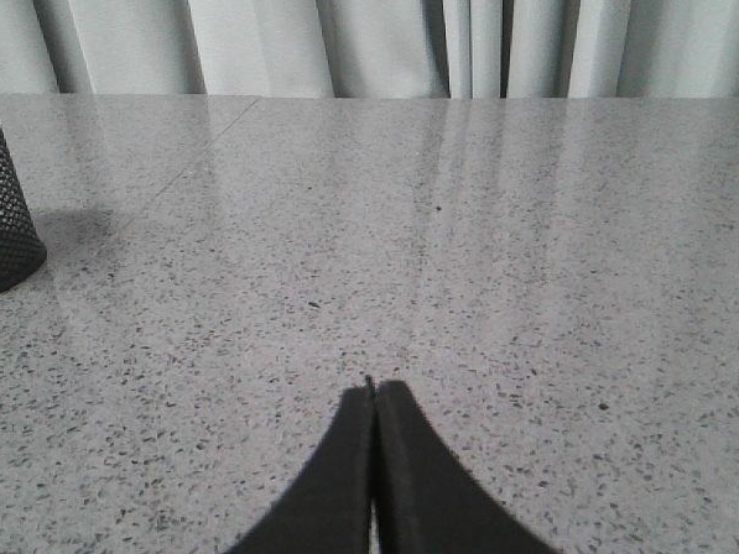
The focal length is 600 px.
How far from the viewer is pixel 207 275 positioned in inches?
11.85

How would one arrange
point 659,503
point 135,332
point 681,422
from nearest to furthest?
point 659,503, point 681,422, point 135,332

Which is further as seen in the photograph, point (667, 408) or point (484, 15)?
point (484, 15)

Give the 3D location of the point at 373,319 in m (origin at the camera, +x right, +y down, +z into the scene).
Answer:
(0.002, 0.019, 0.263)

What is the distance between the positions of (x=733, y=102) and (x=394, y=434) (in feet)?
1.840

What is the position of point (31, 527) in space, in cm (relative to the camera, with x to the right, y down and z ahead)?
(-9.8, 7.2, 17.9)

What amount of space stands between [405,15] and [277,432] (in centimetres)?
49.3

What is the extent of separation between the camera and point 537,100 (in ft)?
1.795

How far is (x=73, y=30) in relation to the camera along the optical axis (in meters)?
0.616

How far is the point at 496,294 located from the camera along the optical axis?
0.277 metres

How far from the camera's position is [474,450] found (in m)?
0.198

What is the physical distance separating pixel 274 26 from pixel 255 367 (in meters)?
0.431

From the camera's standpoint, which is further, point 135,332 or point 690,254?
point 690,254

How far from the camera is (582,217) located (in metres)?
0.344

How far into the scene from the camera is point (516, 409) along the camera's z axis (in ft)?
0.701

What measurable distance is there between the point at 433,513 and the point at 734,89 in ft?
2.012

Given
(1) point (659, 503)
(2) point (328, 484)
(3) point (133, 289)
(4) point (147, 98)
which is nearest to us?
(2) point (328, 484)

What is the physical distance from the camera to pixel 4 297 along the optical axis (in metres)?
0.287

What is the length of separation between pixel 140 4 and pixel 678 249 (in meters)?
0.530

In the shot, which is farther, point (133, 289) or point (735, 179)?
point (735, 179)

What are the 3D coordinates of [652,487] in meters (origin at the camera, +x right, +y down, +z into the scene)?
(0.085, 0.063, 0.184)

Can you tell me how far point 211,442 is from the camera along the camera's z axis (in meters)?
0.205

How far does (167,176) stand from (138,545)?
294mm
